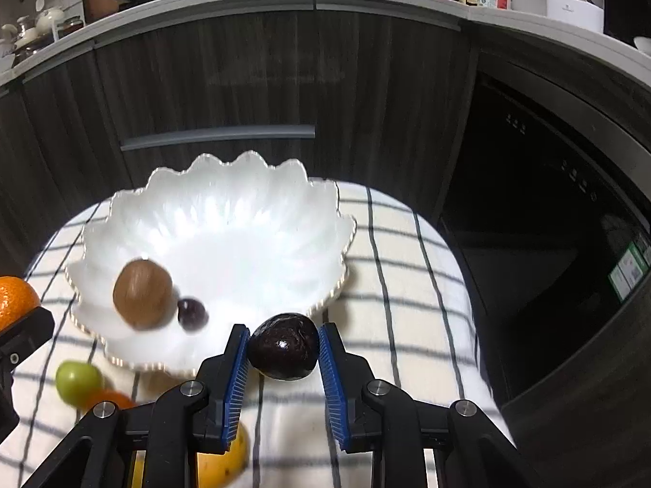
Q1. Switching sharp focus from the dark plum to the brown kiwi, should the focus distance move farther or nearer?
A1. farther

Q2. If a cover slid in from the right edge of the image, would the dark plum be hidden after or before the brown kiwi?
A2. before

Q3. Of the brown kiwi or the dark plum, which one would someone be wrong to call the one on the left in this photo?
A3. the dark plum

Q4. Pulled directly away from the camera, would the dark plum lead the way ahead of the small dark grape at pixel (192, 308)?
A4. no

